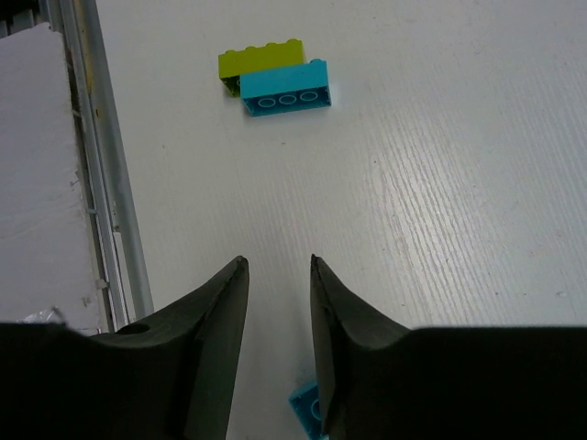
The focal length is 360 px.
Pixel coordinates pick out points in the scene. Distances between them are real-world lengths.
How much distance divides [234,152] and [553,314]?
0.831 ft

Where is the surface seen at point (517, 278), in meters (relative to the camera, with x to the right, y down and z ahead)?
(0.151, 0.036, 0.239)

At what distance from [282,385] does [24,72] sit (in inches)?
14.26

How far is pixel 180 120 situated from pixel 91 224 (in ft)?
0.377

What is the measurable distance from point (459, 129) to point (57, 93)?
34.4 cm

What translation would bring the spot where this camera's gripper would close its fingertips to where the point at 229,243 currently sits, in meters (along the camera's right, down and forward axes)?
(-0.043, -0.003, 0.129)

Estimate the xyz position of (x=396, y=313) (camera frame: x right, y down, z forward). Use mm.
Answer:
(72, 62, 250)

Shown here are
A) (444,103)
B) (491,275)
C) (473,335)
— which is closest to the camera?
(473,335)

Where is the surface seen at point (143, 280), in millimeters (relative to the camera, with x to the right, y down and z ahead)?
(-121, 45, 287)

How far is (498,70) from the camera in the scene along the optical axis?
26.0 centimetres

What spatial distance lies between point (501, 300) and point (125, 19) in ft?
1.272

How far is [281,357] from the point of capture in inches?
10.22

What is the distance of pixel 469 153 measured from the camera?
0.256 metres

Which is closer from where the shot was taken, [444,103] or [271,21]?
[444,103]

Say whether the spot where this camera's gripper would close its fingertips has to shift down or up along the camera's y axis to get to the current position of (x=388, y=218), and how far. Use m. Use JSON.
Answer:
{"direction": "up", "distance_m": 0.021}

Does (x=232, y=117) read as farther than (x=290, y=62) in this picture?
Yes

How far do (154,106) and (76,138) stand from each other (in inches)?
3.01

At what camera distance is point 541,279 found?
237mm

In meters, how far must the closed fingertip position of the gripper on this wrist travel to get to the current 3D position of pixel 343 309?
0.061

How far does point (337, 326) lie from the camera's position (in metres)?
0.080

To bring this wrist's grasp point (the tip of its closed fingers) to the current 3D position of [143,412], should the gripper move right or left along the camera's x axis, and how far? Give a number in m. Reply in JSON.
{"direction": "left", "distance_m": 0.017}

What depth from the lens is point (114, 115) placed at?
0.313m

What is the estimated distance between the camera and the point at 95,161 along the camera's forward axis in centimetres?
31.0

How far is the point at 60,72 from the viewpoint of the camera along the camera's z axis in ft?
1.064

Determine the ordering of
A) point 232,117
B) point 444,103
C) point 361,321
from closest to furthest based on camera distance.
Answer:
1. point 361,321
2. point 444,103
3. point 232,117

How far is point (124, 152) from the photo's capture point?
1.004ft

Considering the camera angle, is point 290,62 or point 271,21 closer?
point 290,62
